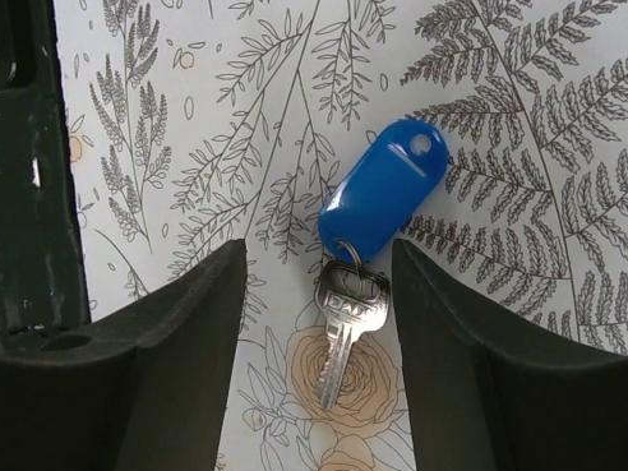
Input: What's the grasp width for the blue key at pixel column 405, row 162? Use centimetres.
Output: 2.2 centimetres.
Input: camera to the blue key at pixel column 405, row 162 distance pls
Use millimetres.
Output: 145 millimetres.
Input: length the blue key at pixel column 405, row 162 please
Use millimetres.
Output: 49 millimetres.
